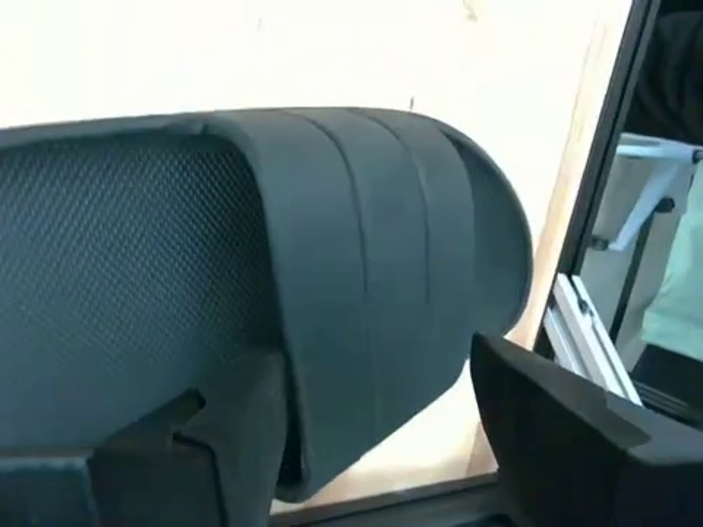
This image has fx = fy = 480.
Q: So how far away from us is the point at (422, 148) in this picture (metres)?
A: 0.121 m
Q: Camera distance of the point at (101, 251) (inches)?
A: 4.0 in
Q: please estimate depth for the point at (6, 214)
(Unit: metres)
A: 0.095 m
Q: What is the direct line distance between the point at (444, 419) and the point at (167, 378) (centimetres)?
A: 14.9 cm
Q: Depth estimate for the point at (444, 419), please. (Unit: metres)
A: 0.226 m
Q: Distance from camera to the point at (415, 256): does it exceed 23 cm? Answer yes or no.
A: no
